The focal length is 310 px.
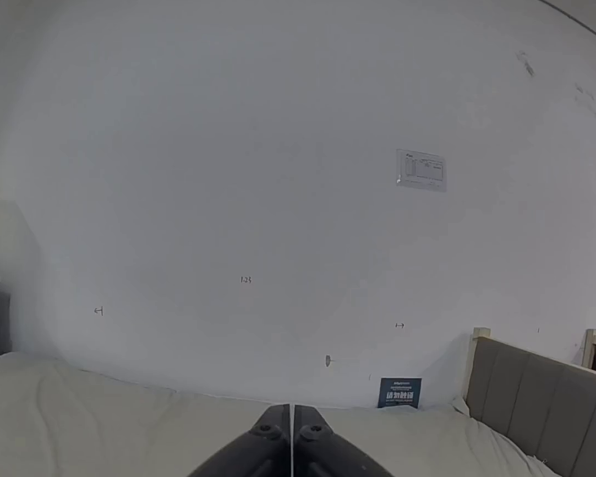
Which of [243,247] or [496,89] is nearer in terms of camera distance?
[243,247]

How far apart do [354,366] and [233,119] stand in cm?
110.7

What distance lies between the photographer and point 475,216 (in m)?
1.204

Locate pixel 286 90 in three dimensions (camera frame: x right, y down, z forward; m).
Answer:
(-0.047, -0.636, 1.256)

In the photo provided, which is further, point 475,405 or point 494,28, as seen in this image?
point 494,28

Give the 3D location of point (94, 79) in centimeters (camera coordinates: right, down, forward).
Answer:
(-103.3, -84.8, 127.0)

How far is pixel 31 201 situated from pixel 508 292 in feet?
7.571

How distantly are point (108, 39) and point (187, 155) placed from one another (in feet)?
3.191

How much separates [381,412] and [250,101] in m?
1.348

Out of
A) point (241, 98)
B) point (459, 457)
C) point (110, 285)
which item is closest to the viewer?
point (459, 457)

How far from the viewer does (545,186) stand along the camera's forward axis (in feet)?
4.034

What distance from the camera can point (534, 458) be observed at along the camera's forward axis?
1.715ft

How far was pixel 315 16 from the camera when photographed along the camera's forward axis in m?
1.306

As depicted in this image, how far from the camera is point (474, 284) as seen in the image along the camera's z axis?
1.166 metres

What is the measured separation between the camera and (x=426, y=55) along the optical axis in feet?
4.253

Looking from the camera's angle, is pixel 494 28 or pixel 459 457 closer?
pixel 459 457

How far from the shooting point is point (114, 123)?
1.238m

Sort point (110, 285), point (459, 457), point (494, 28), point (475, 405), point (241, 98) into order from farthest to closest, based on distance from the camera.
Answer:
point (494, 28) > point (241, 98) > point (110, 285) > point (475, 405) > point (459, 457)

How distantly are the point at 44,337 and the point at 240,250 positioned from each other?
1.061 meters

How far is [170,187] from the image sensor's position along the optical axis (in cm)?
120.1

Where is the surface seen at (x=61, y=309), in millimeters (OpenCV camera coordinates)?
(-1074, 293, 1129)

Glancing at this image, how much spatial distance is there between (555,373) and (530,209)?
90.0 cm

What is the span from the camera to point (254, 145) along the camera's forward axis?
4.016ft
